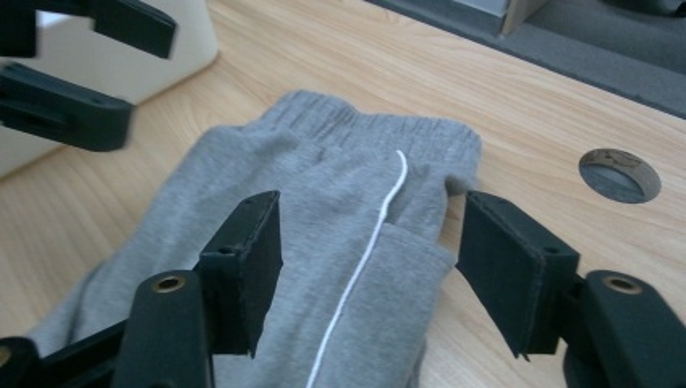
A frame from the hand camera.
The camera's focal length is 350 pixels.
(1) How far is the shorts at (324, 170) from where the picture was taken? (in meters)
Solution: 0.212
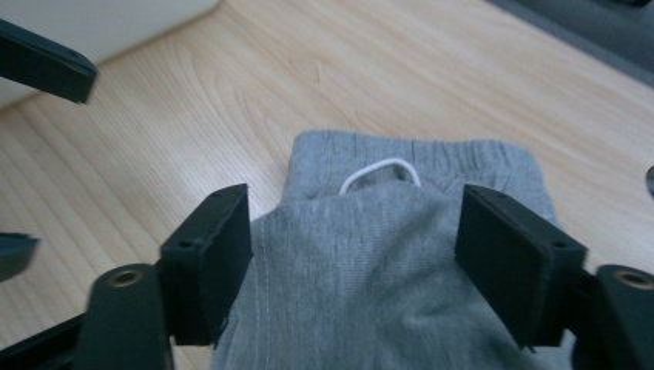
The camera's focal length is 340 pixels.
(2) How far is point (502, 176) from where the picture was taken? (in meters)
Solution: 0.171
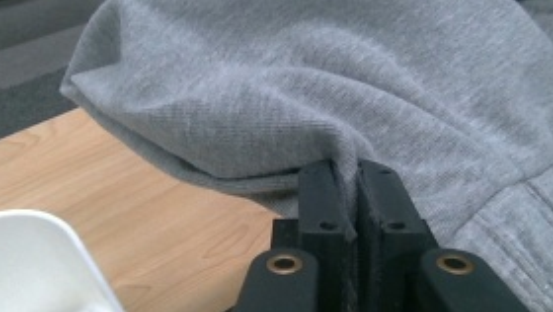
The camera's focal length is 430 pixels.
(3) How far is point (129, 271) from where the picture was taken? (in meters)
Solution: 0.279
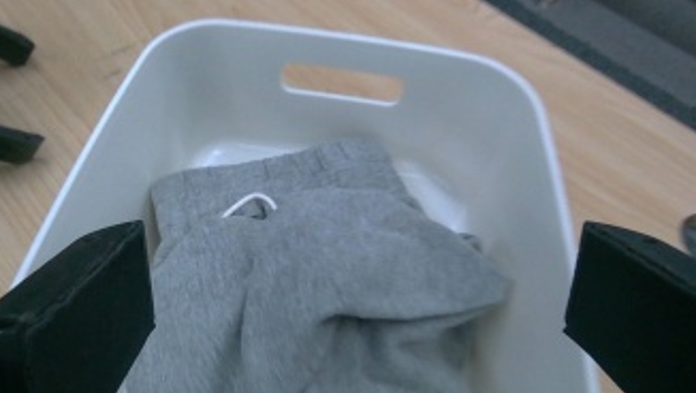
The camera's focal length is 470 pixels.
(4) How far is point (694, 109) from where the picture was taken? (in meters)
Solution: 1.265
